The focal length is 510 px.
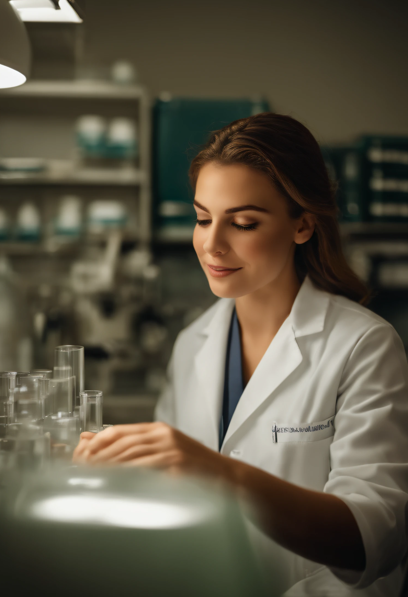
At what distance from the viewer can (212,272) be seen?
2.80ft

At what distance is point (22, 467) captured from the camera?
55cm

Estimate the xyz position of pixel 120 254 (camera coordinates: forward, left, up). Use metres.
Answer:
(2.54, 0.42, 0.22)

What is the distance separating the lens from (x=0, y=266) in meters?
2.40

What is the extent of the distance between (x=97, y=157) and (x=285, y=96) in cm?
110

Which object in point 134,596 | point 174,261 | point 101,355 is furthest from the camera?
point 174,261

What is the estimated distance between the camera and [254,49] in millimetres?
2763

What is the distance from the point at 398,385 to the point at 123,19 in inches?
103

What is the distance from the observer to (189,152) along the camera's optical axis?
2.26m

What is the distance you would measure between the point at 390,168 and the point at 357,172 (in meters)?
0.15

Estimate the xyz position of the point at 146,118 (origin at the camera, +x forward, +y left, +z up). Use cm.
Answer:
(237, 27, 84)

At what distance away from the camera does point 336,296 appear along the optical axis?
1.02 meters

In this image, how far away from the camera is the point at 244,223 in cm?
83

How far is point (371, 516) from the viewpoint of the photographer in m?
0.67

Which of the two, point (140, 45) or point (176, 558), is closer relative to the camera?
point (176, 558)

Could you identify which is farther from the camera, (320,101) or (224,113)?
(320,101)

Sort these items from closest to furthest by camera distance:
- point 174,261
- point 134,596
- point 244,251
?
point 134,596, point 244,251, point 174,261

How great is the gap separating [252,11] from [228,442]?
2.57 metres

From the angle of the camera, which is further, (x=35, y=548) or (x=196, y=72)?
(x=196, y=72)

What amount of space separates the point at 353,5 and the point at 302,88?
1.76ft

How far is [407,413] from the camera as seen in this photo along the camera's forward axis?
2.57 ft

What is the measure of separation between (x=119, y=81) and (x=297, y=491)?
7.29ft

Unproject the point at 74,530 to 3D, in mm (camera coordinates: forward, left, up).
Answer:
(390, 97, -175)
